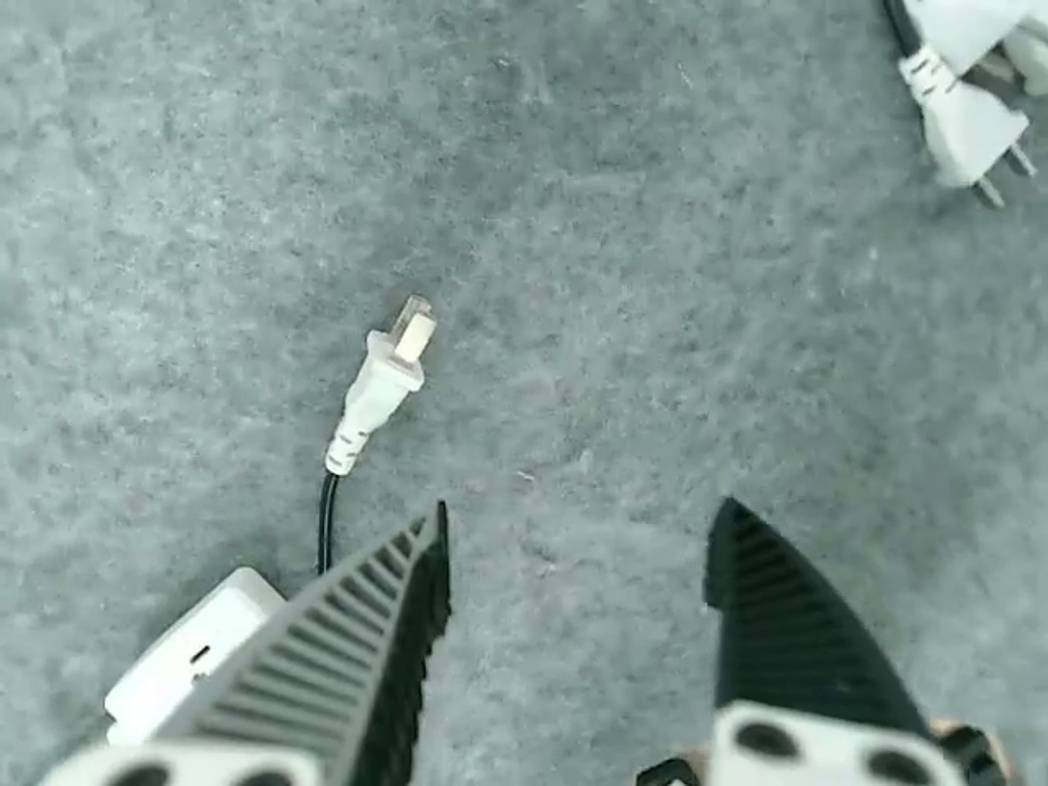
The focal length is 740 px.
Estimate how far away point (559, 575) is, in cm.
23.0
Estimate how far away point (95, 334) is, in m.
0.203
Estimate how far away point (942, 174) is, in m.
0.221
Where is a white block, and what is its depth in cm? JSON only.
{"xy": [182, 657], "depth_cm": 20.1}
